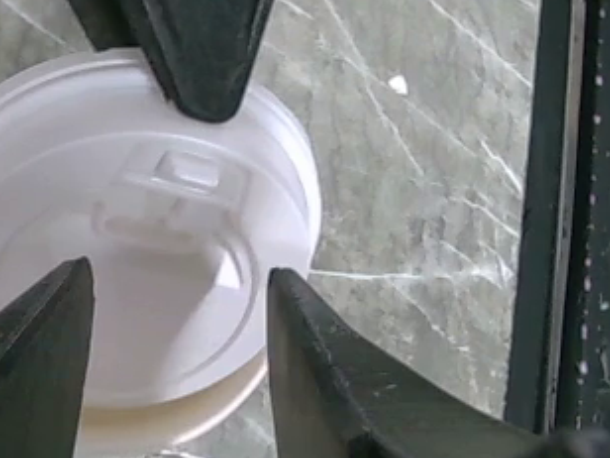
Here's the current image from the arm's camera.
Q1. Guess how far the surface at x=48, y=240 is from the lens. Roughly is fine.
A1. about 0.16 m

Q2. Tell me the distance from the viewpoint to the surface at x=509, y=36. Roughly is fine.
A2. about 0.39 m

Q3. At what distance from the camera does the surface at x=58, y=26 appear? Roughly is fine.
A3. about 0.29 m

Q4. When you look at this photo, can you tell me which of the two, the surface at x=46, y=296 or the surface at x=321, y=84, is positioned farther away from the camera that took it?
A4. the surface at x=321, y=84

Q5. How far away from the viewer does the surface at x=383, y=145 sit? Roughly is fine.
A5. about 0.35 m

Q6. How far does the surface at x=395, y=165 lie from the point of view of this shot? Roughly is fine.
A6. about 0.35 m

